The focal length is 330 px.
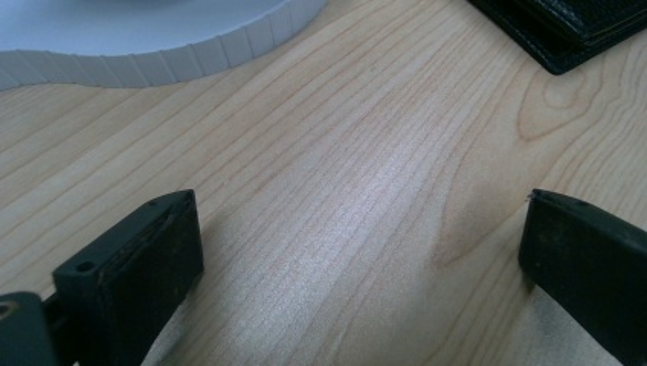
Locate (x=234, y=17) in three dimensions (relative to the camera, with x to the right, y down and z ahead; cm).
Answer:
(-3.4, -6.2, 12.4)

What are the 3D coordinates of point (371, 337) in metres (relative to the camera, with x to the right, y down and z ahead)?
(0.012, 0.040, 0.086)

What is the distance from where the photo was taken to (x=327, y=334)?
0.284 feet

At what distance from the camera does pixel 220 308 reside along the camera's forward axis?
90 millimetres

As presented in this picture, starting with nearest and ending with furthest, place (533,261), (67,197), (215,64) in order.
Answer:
1. (533,261)
2. (67,197)
3. (215,64)

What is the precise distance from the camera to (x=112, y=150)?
113mm

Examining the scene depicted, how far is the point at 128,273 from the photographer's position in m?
0.06

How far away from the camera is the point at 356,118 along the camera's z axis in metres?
0.12

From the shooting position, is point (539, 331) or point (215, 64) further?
point (215, 64)

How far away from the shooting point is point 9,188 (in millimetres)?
107

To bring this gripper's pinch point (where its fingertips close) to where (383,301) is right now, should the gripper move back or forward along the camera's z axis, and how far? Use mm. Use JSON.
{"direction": "back", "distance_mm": 23}

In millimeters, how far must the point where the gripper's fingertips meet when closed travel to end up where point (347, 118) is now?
31

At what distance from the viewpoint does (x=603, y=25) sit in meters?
0.12

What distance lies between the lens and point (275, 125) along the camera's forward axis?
11.7cm

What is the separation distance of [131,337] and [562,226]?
9.0 centimetres

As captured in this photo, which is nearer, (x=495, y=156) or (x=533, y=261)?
(x=533, y=261)

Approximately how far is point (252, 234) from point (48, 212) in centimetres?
6.5

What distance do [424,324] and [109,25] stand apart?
0.15m

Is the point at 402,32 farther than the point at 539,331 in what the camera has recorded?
Yes

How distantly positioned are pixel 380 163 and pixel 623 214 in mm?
75

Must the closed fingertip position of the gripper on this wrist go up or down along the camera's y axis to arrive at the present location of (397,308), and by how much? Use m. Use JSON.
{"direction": "down", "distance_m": 0.027}

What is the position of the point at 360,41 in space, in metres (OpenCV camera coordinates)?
(0.015, -0.058, 0.135)

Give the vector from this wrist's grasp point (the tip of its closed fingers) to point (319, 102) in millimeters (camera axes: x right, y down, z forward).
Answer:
(-11, -37, 8)

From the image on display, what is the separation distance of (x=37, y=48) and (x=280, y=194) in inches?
4.06

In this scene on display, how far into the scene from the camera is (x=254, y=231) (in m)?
0.10

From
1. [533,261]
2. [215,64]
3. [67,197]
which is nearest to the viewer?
[533,261]

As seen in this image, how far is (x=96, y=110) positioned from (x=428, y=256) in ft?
0.41
